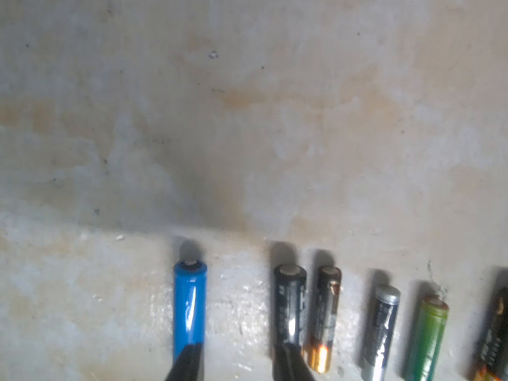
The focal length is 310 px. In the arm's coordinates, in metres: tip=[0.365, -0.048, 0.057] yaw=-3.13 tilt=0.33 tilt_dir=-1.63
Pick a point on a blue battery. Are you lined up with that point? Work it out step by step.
Blue battery: pixel (191, 269)
Going straight down, the gripper lands at: (245, 291)
Error right in the image ~ -0.022 m
Error up in the image ~ 0.013 m
Image right, in the arm's axes = (cos(yaw), sin(yaw)) = (cos(-3.13), sin(-3.13)) = (-1.000, -0.012)
Image up, in the arm's axes = (-sin(yaw), cos(yaw)) = (0.012, -1.000)
Move = error right * image right + error up * image up = -0.022 * (-1.000, -0.012) + 0.013 * (0.012, -1.000) = (0.022, -0.013) m
Target = tip + move = (0.365, -0.048) + (0.022, -0.013) = (0.387, -0.061) m
Distance to move = sqrt(0.022**2 + (-0.013)**2) = 0.026 m
Lined up (within 0.02 m)? 0.026 >= 0.02, so no
